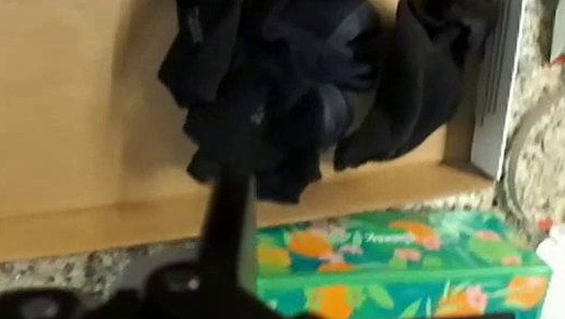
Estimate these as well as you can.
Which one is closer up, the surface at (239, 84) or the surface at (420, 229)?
surface at (239, 84)
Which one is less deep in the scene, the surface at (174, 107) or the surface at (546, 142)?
surface at (174, 107)
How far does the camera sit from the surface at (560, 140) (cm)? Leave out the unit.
63.7
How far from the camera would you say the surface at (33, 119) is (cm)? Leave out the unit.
50.5
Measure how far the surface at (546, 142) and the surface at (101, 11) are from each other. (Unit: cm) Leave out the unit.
35.8
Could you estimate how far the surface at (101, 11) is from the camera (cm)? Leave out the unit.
49.1
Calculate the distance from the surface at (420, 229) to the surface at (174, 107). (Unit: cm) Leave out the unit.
19.8
